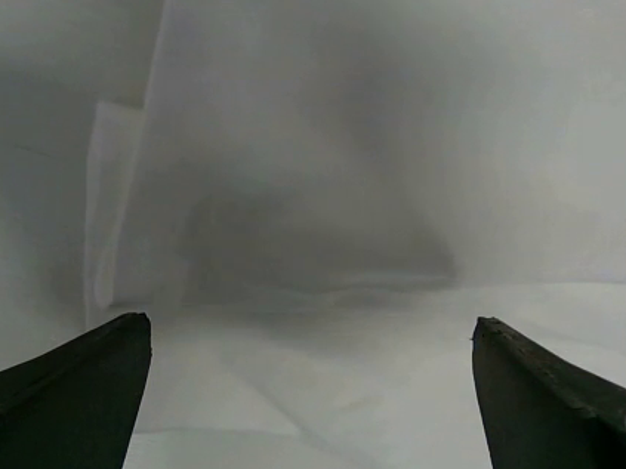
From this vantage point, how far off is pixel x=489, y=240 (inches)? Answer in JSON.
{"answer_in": 6.6}
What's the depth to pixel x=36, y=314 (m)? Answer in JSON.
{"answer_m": 0.185}
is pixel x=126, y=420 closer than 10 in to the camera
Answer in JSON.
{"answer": true}
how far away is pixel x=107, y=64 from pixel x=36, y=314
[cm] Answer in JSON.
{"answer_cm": 9.3}
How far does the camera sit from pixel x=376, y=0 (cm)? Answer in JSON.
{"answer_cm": 12.3}
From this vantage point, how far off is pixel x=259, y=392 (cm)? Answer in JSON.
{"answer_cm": 21.4}
